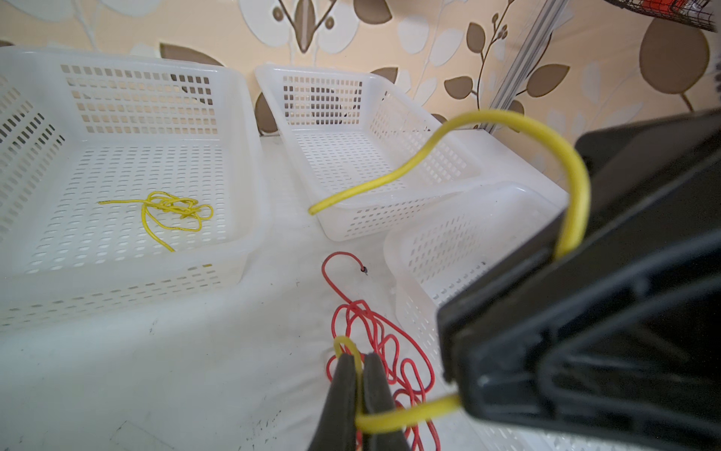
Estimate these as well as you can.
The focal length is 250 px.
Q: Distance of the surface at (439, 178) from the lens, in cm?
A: 41.3cm.
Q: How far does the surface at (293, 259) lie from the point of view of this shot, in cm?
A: 31.2cm.
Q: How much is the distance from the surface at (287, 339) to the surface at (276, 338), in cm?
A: 1.1cm.
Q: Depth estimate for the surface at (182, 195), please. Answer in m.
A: 0.333m.
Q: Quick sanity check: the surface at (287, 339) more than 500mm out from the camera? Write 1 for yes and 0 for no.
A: 0
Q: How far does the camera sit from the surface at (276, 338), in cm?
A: 24.8cm.
